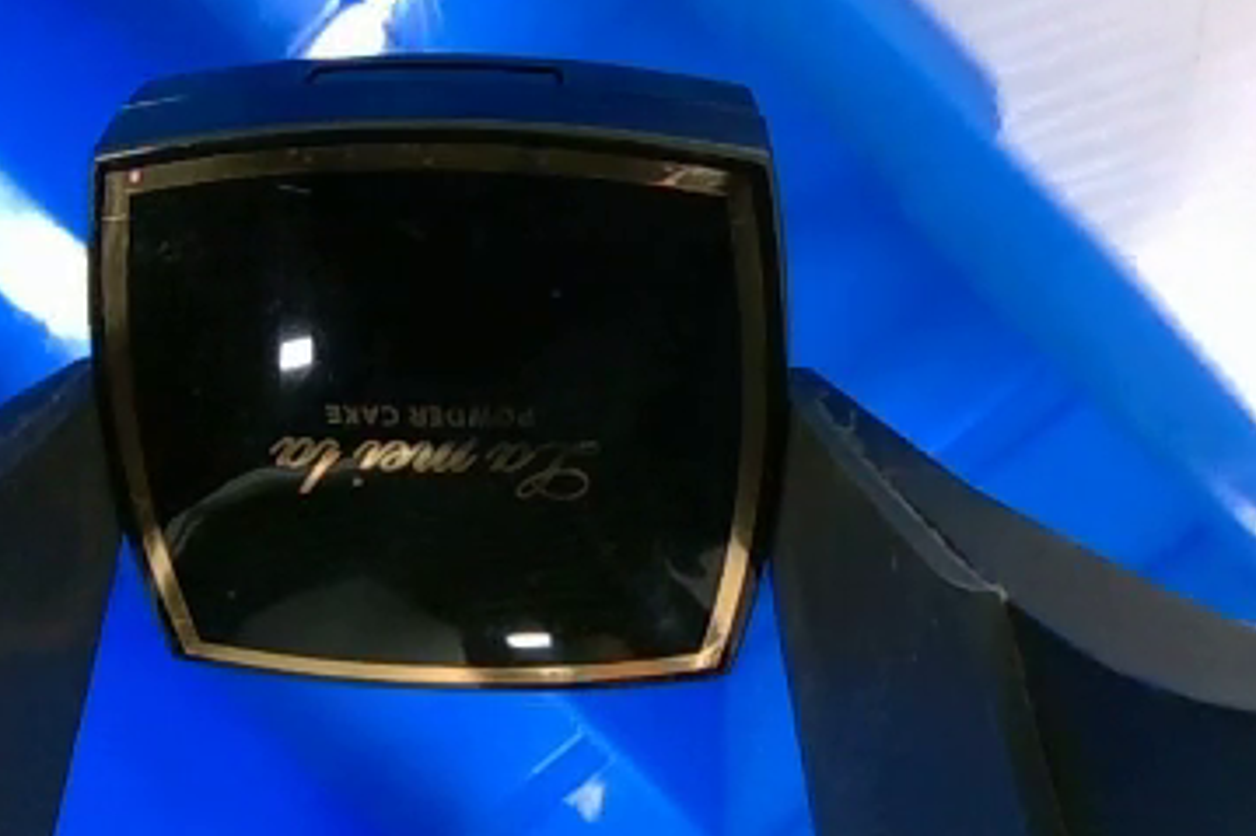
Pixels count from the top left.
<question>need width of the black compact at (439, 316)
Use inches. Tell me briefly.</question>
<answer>It measures about 2.5 inches.</answer>
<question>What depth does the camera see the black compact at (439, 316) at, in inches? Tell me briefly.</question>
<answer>About 5.0 inches.</answer>
